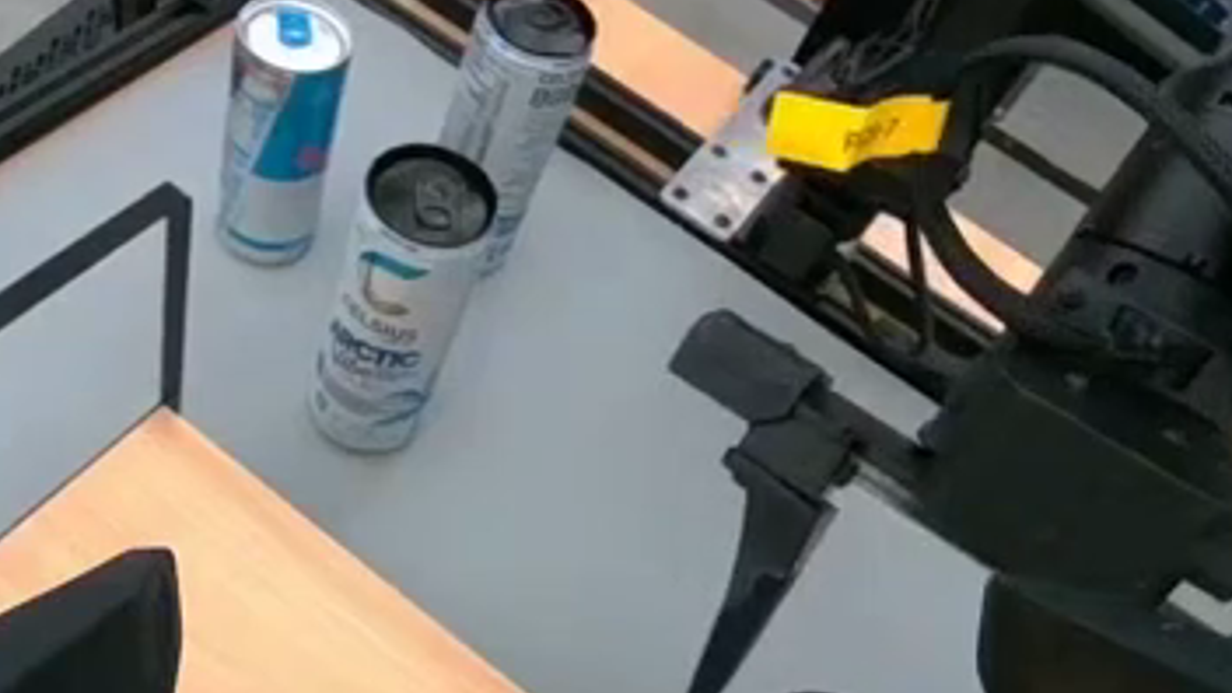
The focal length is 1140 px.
<question>To pick up the silver-grey can at [432, 197], how wide is it across? I need it in mm. Tell me briefly.</question>
<answer>50 millimeters, roughly.</answer>
<question>In this picture, how far from the camera is the silver-grey can at [432, 197]? I need it in mm. Tell me briefly.</question>
<answer>I'd say 448 millimeters.</answer>
